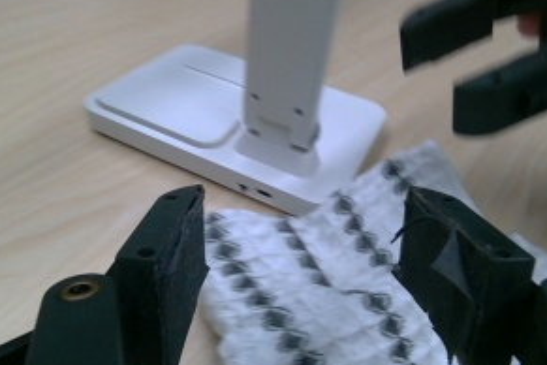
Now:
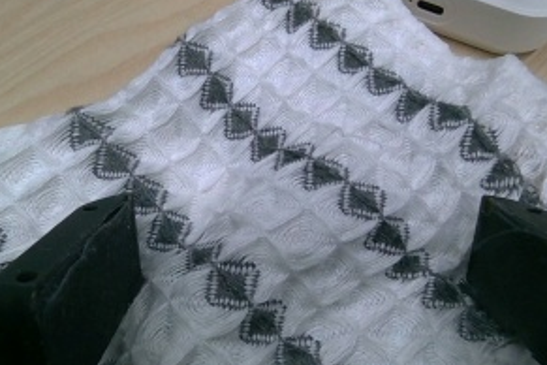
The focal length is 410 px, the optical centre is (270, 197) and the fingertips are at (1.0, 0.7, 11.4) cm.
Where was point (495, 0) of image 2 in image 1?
[296, 193]
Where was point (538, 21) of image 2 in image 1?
[316, 205]
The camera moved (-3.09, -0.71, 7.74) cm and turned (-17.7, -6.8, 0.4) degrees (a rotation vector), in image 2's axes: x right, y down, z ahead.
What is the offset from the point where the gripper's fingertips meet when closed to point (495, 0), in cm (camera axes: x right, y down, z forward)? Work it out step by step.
Same point in image 1: (296, 193)
Lens distortion: small
Corrected for the turn = (296, 193) rotated by (17.7, 6.8, -0.4) degrees = (348, 60)
Parallax in x = 348 - 495 = -147 px
Pixels from centre = 348 - 270 = 78 px
Depth = (focal length * move right - pixels from centre * move ahead) / parallax = (410 * (-3.09) - 78 * 7.74) / (-147) = (-1266.9 - 603.72) / (-147) = -1870.62 / (-147) = 12.7 cm
Right of the camera ≈ 7.1 cm
Down from the camera ≈ -6.2 cm
Offset = (right, down, depth) - fingertips = (7.1, -6.2, 12.7) - (1.0, 0.7, 11.4) = (6.1, -6.9, 1.3) cm
Would the fingertips close on that exact spot? no
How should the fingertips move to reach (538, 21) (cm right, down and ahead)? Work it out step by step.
Same point in image 1: (316, 205)
Lens distortion: small
Corrected for the turn = (316, 205) rotated by (17.7, 6.8, -0.4) degrees = (369, 73)
Parallax in x = 369 - 538 = -169 px
Pixels from centre = 369 - 270 = 99 px
Depth = (focal length * move right - pixels from centre * move ahead) / parallax = (410 * (-3.09) - 99 * 7.74) / (-169) = (-1266.9 - 766.26) / (-169) = -2033.16 / (-169) = 12.0 cm
Right of the camera = (x - centre x) * depth / focal length = (538 - 270) * 12.0 / 410 = 7.8 cm
Down from the camera = (y - centre y) * depth / focal length = (21 - 197) * 12.0 / 410 = -5.2 cm
Offset = (right, down, depth) - fingertips = (7.8, -5.2, 12.0) - (1.0, 0.7, 11.4) = (6.8, -5.9, 0.6) cm
Would the fingertips close on that exact spot? no
